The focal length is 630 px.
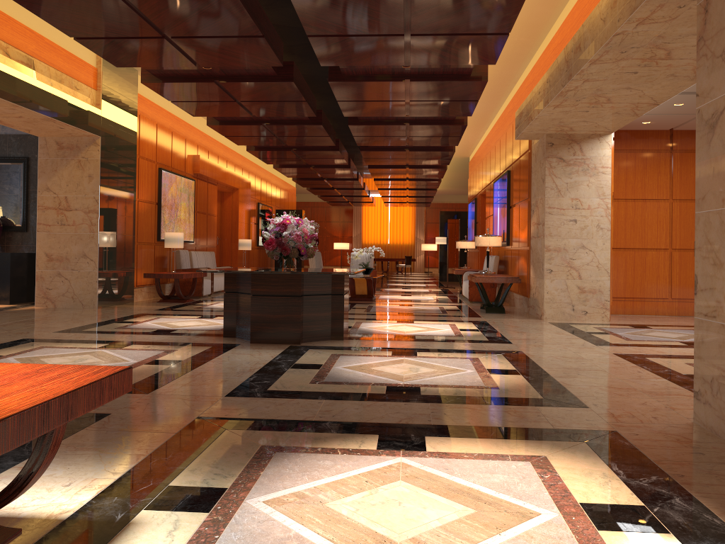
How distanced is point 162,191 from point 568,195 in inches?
307

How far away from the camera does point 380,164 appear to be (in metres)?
16.4

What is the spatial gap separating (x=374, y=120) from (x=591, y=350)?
6495 millimetres

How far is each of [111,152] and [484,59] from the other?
20.7ft

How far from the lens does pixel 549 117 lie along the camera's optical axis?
8125mm

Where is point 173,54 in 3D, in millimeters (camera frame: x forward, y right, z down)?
(7517, -2261, -2300)

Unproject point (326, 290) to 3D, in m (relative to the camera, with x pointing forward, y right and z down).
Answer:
(6.70, -0.39, 0.46)

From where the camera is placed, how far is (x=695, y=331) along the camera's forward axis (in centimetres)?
357

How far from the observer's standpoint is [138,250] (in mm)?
11573

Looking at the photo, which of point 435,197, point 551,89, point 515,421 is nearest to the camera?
point 515,421

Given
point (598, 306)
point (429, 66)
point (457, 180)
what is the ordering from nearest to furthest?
point (429, 66), point (598, 306), point (457, 180)

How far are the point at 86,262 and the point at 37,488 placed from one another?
8210mm

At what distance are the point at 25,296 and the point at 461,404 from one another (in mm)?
9413

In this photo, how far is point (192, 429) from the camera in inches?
129

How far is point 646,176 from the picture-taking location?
10178mm

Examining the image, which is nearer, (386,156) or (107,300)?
(107,300)

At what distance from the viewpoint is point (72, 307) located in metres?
10.0

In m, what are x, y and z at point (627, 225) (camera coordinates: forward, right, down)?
(10.18, 4.30, -0.35)

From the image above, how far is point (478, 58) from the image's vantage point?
7478 mm

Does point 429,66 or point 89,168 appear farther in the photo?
point 89,168

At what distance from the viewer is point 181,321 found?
827 cm

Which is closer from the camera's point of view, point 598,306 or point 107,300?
point 598,306

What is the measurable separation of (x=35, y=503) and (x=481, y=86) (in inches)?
304
